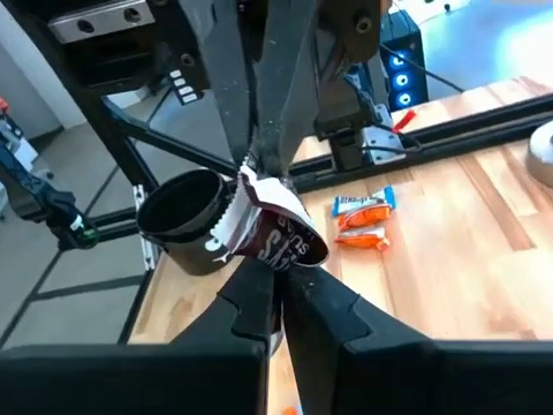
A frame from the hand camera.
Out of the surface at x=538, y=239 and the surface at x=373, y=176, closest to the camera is the surface at x=538, y=239.
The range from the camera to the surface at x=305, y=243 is 0.097 m.
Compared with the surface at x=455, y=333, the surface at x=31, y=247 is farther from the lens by 2.323 m.
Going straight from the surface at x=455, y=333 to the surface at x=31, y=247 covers 3.109 m.
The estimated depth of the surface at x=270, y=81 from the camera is 0.091 m.
